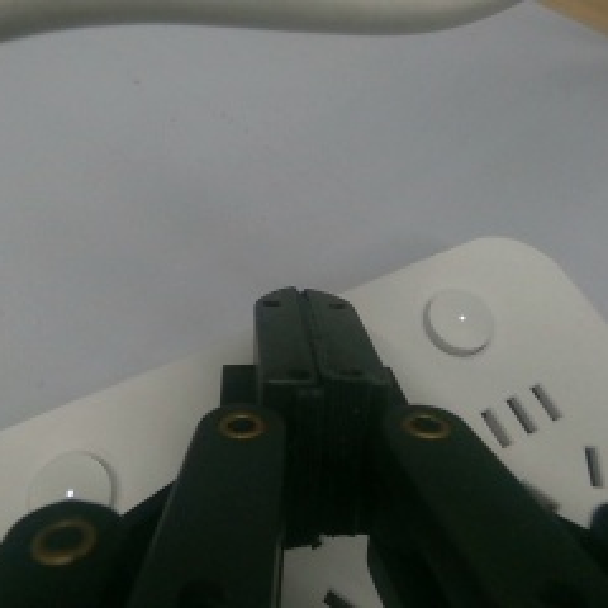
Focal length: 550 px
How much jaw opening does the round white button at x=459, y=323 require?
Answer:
Roughly 0.014 m.
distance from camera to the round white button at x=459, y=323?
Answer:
Roughly 0.119 m.
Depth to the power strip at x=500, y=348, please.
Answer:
Roughly 0.119 m.
